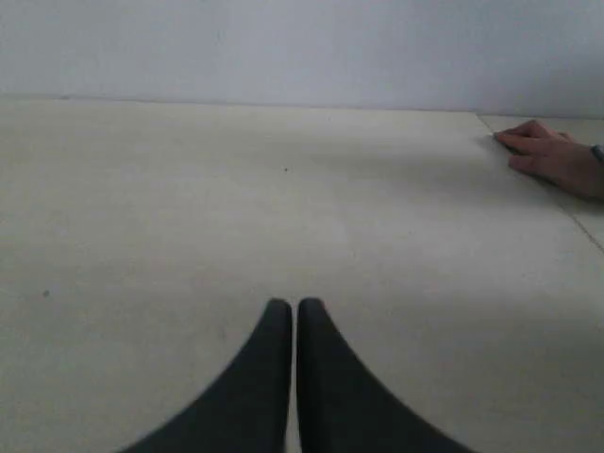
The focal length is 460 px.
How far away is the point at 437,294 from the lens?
1.223 ft

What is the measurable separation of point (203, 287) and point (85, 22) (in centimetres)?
41.8

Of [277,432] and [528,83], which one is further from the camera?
[528,83]

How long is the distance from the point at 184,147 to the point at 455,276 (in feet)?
1.10

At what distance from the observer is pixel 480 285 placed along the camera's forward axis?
1.266 feet

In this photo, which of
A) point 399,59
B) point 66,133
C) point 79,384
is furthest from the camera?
point 399,59

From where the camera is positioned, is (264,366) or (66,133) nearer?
(264,366)

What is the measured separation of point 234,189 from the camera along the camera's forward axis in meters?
0.48

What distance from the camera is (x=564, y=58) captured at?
2.214 ft

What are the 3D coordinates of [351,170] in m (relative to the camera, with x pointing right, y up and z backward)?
(0.058, 0.046, -0.534)

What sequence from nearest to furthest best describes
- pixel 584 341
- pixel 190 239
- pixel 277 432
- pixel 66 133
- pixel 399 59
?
1. pixel 277 432
2. pixel 584 341
3. pixel 190 239
4. pixel 66 133
5. pixel 399 59

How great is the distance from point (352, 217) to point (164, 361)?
22.5cm

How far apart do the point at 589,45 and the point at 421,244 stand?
18.38 inches

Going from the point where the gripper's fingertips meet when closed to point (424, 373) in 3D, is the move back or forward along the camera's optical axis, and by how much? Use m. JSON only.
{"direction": "forward", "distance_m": 0.190}

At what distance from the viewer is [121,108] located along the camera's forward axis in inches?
24.77

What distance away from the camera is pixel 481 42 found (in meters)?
0.65

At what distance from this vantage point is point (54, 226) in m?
0.41

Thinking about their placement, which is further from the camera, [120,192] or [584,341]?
[120,192]

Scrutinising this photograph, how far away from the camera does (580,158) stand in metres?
0.51

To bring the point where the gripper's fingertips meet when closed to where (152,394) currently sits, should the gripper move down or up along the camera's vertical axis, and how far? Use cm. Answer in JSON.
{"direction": "down", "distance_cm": 7.9}

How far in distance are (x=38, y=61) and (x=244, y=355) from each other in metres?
0.65

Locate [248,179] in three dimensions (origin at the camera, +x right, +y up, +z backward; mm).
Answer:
(-56, 32, -500)

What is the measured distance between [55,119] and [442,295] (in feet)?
1.65

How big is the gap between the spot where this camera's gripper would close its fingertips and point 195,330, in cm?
22.3

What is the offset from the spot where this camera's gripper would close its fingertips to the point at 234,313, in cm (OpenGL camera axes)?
(-4.8, -4.4, -22.0)

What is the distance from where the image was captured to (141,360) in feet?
0.99

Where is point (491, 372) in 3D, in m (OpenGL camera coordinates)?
(0.127, -0.109, -0.314)
